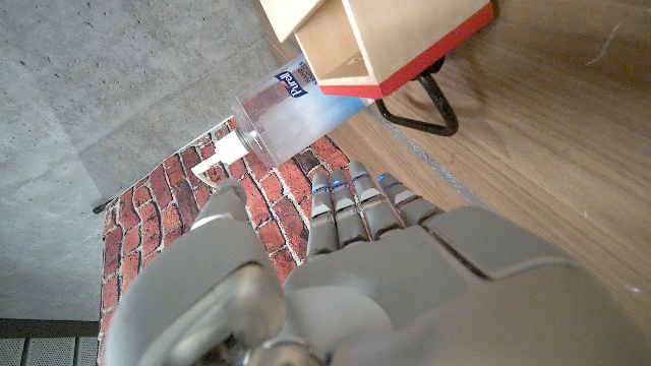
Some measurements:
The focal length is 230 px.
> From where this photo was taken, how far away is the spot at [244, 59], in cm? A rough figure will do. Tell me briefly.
The spot at [244, 59] sits about 81 cm away.
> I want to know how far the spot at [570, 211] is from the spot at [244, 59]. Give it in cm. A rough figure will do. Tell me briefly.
I'd say 90 cm.
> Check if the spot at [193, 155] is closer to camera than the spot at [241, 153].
No.
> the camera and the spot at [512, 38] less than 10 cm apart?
No.
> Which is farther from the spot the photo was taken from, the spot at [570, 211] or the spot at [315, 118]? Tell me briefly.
My answer is the spot at [315, 118].
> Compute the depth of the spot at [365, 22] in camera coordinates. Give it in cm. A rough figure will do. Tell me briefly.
Roughly 12 cm from the viewpoint.
